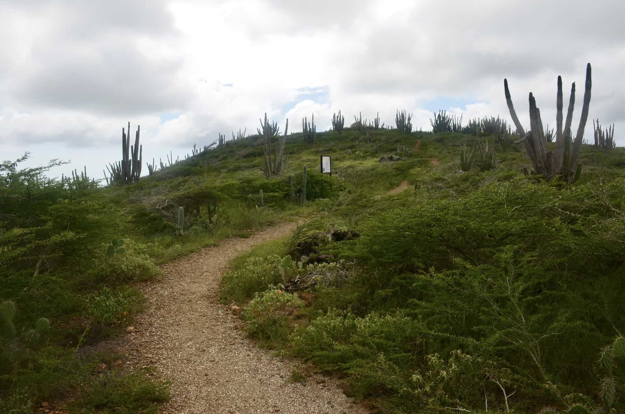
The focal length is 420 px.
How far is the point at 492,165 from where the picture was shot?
658 inches

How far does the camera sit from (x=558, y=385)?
2834 millimetres

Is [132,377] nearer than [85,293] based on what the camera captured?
Yes

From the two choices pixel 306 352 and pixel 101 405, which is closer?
pixel 101 405

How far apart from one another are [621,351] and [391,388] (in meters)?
1.61

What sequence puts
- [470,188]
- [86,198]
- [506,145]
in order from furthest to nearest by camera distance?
[506,145]
[470,188]
[86,198]

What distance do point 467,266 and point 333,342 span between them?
1.44 meters

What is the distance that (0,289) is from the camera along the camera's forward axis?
13.8 ft

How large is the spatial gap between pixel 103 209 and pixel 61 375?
299 centimetres

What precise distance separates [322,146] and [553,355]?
3069cm

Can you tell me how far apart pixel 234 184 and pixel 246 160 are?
1619 centimetres

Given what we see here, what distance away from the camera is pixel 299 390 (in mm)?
3549

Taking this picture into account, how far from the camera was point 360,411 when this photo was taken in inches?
126

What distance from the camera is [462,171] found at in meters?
16.2

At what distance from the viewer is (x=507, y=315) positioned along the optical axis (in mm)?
3447

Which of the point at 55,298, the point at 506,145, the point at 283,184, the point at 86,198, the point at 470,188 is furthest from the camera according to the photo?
the point at 506,145

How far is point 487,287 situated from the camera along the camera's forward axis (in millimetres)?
3707

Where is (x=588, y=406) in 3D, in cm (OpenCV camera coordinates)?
(178, 128, 271)

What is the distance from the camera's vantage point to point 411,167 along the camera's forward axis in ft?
68.1

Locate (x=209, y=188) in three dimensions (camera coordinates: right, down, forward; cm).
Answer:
(-280, -51, 1146)

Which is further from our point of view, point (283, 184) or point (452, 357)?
point (283, 184)

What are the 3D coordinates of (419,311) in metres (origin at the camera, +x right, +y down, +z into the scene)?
(0.99, 0.97, 3.89)

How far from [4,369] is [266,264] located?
3661 mm
